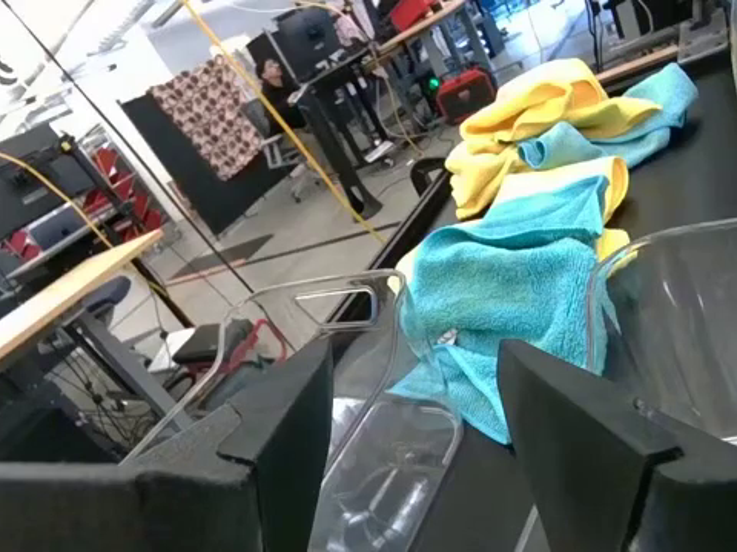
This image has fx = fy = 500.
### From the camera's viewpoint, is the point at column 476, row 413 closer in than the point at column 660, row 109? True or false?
true

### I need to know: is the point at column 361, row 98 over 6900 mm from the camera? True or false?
false

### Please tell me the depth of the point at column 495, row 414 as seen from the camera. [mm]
282

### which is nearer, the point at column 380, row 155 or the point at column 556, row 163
point at column 556, row 163

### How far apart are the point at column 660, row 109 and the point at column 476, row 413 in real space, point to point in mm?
368

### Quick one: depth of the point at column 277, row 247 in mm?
4127

